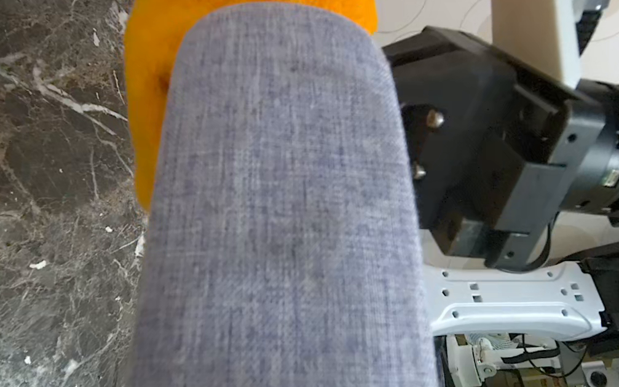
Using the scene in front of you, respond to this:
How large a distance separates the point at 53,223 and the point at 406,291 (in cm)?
24.6

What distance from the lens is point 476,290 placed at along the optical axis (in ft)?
1.154

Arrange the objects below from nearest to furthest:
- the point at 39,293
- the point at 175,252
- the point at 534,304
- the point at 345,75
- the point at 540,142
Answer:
the point at 175,252 → the point at 345,75 → the point at 540,142 → the point at 39,293 → the point at 534,304

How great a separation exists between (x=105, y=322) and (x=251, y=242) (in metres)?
0.238

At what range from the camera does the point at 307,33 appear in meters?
0.098

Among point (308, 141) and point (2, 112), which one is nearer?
point (308, 141)

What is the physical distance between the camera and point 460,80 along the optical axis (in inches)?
5.98

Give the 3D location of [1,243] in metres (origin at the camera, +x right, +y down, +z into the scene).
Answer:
(-0.172, 0.026, 0.218)

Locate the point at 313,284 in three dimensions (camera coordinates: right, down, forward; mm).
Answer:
(0, 16, 76)

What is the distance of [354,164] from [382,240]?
0.052ft

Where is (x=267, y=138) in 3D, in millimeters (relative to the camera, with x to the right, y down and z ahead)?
(-9, -11, 85)

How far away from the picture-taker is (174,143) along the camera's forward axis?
84mm

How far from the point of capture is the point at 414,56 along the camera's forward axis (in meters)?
0.176

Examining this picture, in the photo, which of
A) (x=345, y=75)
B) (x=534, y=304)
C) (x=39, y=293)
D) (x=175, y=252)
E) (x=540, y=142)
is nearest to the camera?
(x=175, y=252)

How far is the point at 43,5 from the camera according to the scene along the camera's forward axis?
0.287m

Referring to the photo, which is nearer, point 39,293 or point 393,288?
point 393,288

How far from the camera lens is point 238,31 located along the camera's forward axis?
0.314ft

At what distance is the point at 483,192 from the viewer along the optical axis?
0.531ft

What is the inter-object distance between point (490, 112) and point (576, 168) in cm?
3.3

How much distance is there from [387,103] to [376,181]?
0.071ft

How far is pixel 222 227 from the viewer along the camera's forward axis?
3.01 inches

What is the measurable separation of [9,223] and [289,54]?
8.52 inches

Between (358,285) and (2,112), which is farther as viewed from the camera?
(2,112)
